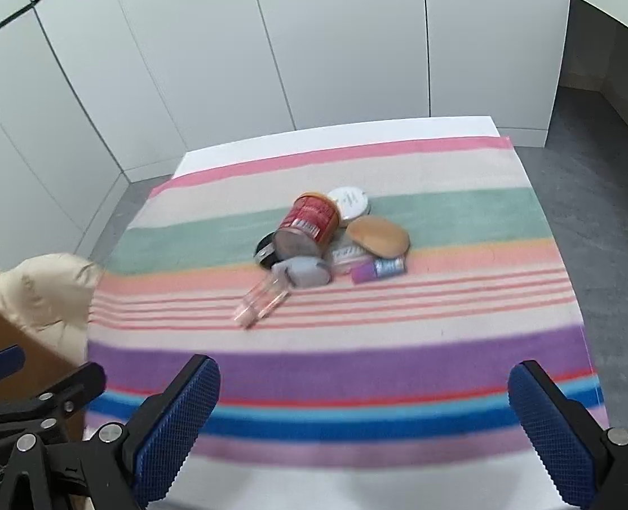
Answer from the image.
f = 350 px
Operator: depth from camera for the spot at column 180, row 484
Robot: 27.0 cm
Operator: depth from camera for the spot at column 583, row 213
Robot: 82.8 cm
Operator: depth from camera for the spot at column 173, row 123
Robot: 122.0 cm
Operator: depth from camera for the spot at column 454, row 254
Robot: 34.8 cm
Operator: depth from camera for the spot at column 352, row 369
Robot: 30.4 cm
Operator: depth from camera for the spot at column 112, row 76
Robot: 104.5 cm
